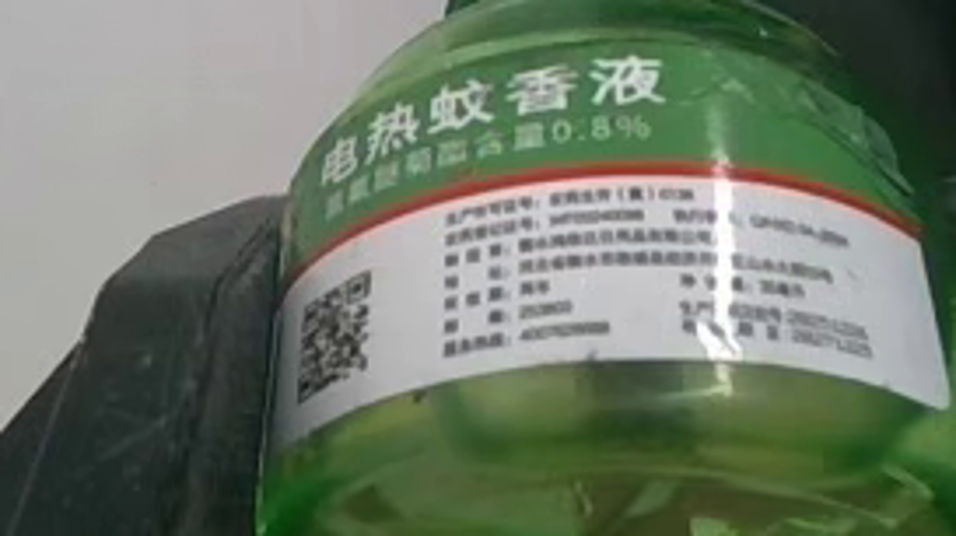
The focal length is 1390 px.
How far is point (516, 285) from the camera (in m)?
0.07
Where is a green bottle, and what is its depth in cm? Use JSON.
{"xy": [621, 415], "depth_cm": 6.3}
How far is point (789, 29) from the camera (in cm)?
8.0
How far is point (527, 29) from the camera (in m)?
0.08
